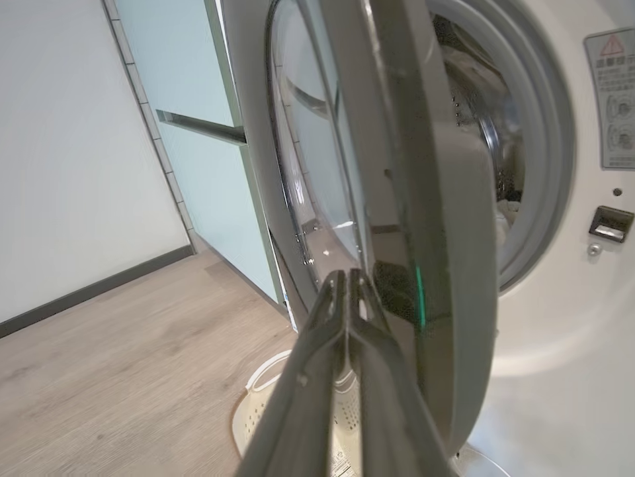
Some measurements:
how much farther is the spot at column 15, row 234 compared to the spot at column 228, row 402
Something like 28.9 cm.
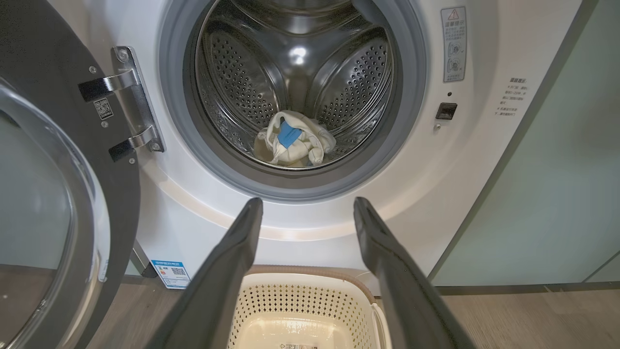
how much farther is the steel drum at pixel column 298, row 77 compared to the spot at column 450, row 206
Something like 25.7 cm.
